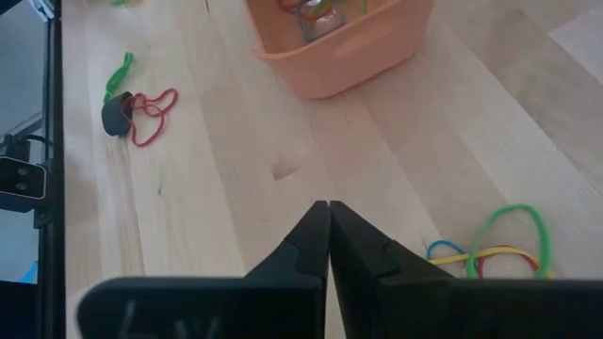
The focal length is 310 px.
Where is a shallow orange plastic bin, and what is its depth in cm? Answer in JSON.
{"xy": [321, 66], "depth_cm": 21.3}
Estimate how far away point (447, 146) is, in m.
0.220
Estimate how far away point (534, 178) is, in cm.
19.6
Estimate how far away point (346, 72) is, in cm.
23.0
